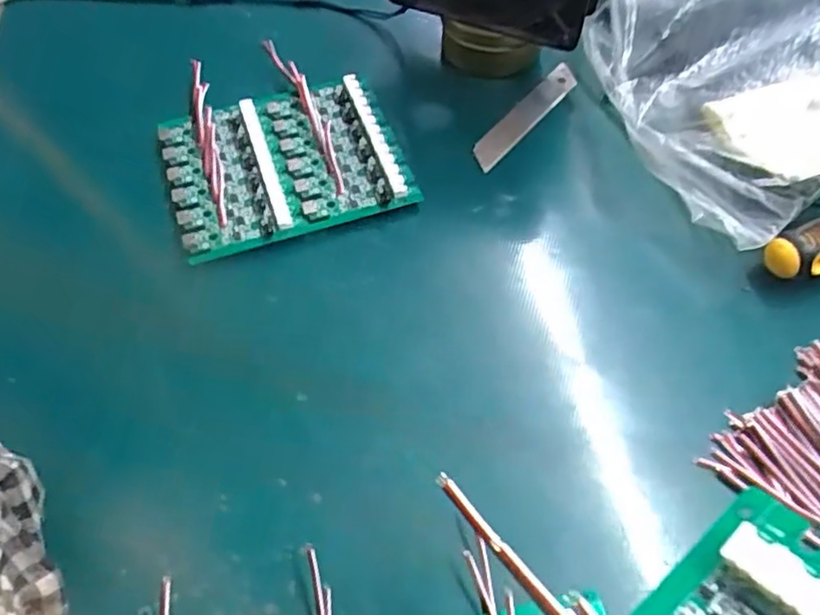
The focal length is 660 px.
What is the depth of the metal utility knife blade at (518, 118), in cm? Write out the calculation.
Edge pixels: (570, 70), (477, 163)
Actual size ≈ 7.7 cm
Size in the image = sqrt((570 - 477)^2 + (163 - 70)^2) = 132 px
Distance = focal length * actual size / size in the image = 660 * 7.7 / 132 = 38.5 cm
